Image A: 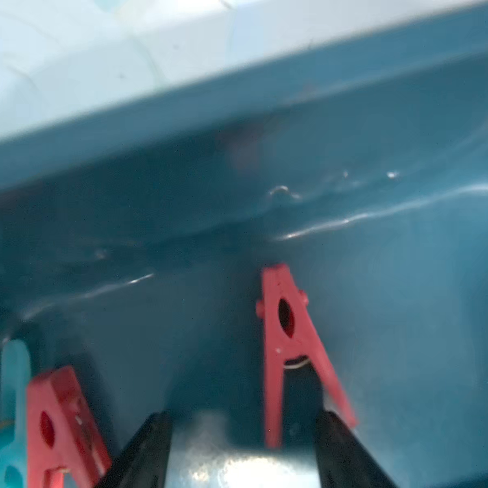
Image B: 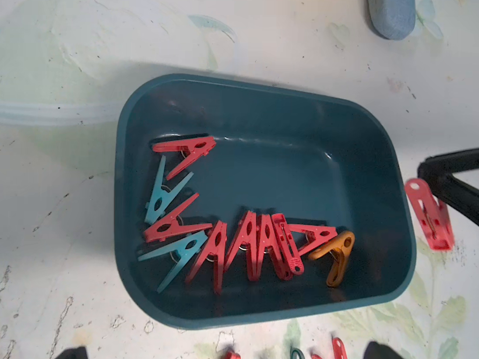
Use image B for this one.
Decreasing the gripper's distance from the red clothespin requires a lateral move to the right.
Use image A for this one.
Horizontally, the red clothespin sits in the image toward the left.
